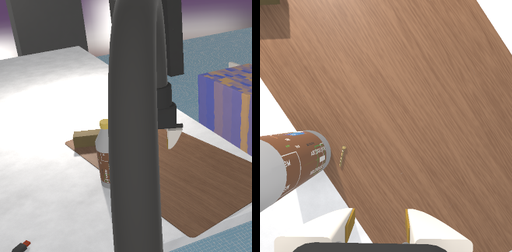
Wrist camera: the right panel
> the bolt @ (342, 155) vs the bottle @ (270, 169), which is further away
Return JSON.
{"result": "bolt"}
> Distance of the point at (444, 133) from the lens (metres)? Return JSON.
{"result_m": 0.230}
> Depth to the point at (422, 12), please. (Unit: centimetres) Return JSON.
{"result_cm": 22.5}
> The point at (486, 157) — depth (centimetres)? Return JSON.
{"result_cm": 22.7}
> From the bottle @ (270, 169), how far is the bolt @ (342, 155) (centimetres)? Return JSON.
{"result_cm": 10.9}
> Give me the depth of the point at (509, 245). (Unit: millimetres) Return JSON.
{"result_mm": 230}
